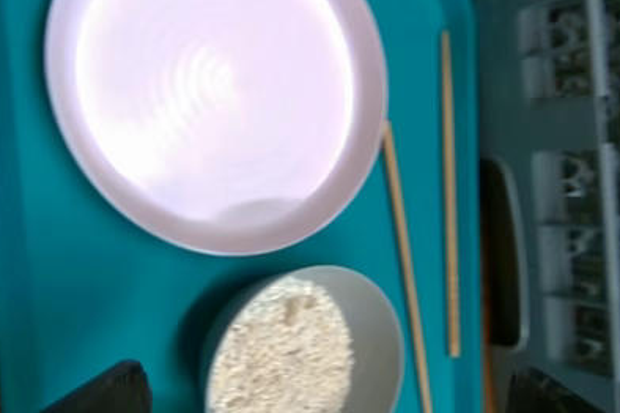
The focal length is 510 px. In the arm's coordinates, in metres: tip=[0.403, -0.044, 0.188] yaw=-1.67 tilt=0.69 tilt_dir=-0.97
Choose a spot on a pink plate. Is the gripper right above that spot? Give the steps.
Pink plate: pixel (214, 55)
Spot straight below the gripper: (124, 260)
Error right in the picture ≈ 0.045 m
Error up in the picture ≈ 0.108 m
Picture right, in the arm's axes = (cos(yaw), sin(yaw)) = (cos(-1.67), sin(-1.67)) = (-0.099, -0.995)
Picture up, in the arm's axes = (-sin(yaw), cos(yaw)) = (0.995, -0.099)
Move = error right × picture right + error up × picture up = 0.045 × (-0.099, -0.995) + 0.108 × (0.995, -0.099) = (0.103, -0.055) m
Goal = tip + move = (0.403, -0.044) + (0.103, -0.055) = (0.506, -0.099) m
Length of the move = √(0.103² + (-0.055)²) = 0.117 m
Lined up (within 0.02 m)? 0.117 ≥ 0.02, so no
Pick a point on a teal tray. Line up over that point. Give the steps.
Teal tray: pixel (103, 297)
Spot straight below the gripper: (124, 260)
Error right in the picture ≈ -0.010 m
Error up in the picture ≈ -0.017 m
Picture right, in the arm's axes = (cos(yaw), sin(yaw)) = (cos(-1.67), sin(-1.67)) = (-0.099, -0.995)
Picture up, in the arm's axes = (-sin(yaw), cos(yaw)) = (0.995, -0.099)
Move = error right × picture right + error up × picture up = -0.010 × (-0.099, -0.995) + (-0.017) × (0.995, -0.099) = (-0.016, 0.012) m
Goal = tip + move = (0.403, -0.044) + (-0.016, 0.012) = (0.387, -0.032) m
Length of the move = √((-0.016)² + 0.012²) = 0.02000 m
Already lined up (within 0.02 m)? 0.02000 ≥ 0.02, so no
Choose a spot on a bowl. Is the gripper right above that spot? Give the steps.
Bowl: pixel (372, 399)
Spot straight below the gripper: (124, 260)
Error right in the picture ≈ 0.133 m
Error up in the picture ≈ -0.087 m
Picture right, in the arm's axes = (cos(yaw), sin(yaw)) = (cos(-1.67), sin(-1.67)) = (-0.099, -0.995)
Picture up, in the arm's axes = (-sin(yaw), cos(yaw)) = (0.995, -0.099)
Move = error right × picture right + error up × picture up = 0.133 × (-0.099, -0.995) + (-0.087) × (0.995, -0.099) = (-0.100, -0.124) m
Goal = tip + move = (0.403, -0.044) + (-0.100, -0.124) = (0.303, -0.168) m
Length of the move = √((-0.100)² + (-0.124)²) = 0.159 m
Lined up (within 0.02 m)? 0.159 ≥ 0.02, so no
